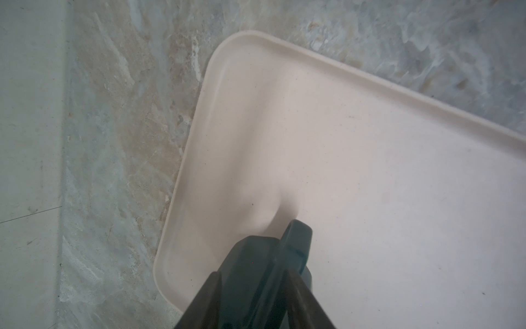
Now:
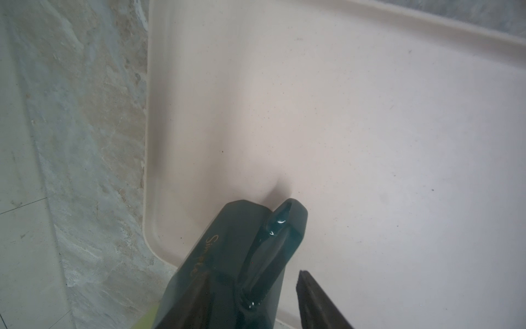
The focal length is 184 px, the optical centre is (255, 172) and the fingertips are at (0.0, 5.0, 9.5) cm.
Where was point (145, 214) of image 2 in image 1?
[160, 249]
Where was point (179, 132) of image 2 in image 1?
[211, 177]
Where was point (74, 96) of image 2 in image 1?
[114, 123]
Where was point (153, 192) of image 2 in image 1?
[172, 229]
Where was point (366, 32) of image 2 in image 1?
[423, 125]
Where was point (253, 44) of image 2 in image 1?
[302, 112]
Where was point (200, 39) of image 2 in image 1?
[250, 98]
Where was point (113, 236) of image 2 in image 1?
[120, 261]
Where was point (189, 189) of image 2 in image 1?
[210, 233]
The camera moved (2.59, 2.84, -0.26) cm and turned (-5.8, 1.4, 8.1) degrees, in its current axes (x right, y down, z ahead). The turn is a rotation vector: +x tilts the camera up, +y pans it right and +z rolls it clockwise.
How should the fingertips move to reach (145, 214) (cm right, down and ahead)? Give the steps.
Match in image 1: (160, 249)
Lens distortion: small
Without the rotation = (160, 249) rotated by (5.8, -1.4, -8.1) degrees = (168, 241)
Disparity in y = 241 - 214 = 27 px
Pixels from centre = 241 - 172 = 69 px
Depth = (focal length * move down - pixels from centre * move ahead) / disparity = (184 * 2.84 - 69 * (-0.26)) / 27 = (522.56 - (-17.94)) / 27 = 540.5 / 27 = 20.0 cm
Right of the camera: about -12.0 cm
Down from the camera: about 4.2 cm
From the fingertips = (right, down, depth) - fingertips = (-12.0, 4.2, 20.0) - (0.0, 5.0, 9.5) = (-12.0, -0.8, 10.5) cm
Between the fingers? no
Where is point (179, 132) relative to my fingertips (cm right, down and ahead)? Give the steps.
Match in image 1: (211, 177)
Lens distortion: small, but non-square pixels can throw off triangulation
Depth: about 17.4 cm
Right of the camera: about -7.2 cm
Down from the camera: about -3.5 cm
From the fingertips = (right, down, depth) - fingertips = (-7.2, -3.5, 17.4) - (0.0, 5.0, 9.5) = (-7.2, -8.5, 7.9) cm
Between the fingers? no
